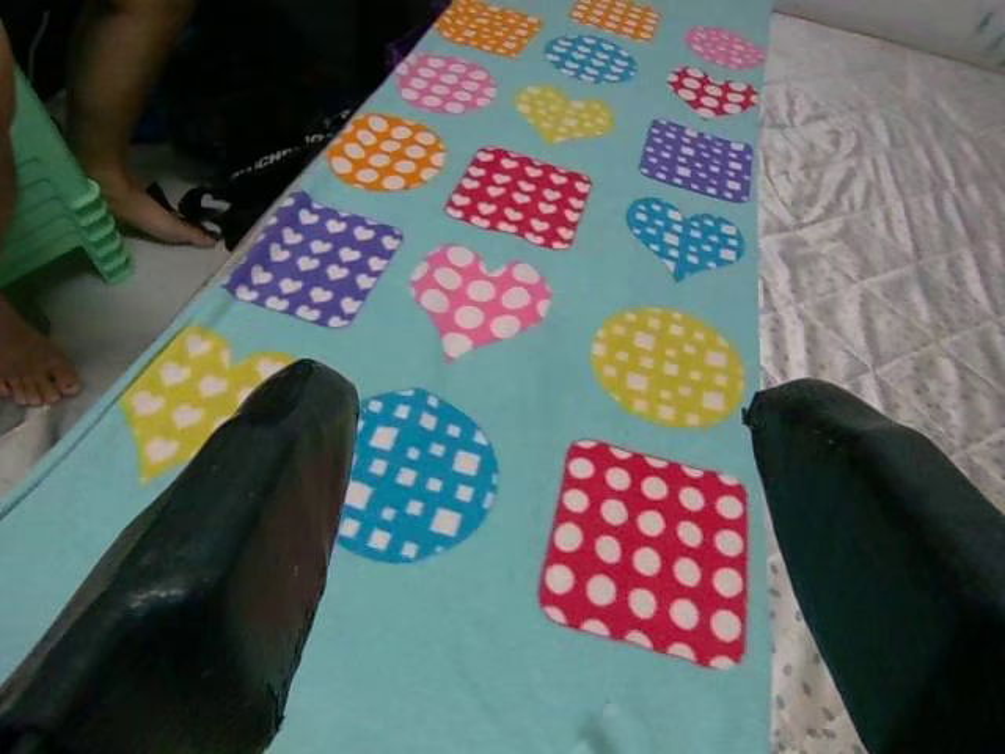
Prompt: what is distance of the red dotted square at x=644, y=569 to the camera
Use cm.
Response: 42 cm

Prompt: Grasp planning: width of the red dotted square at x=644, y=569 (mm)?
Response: 134 mm

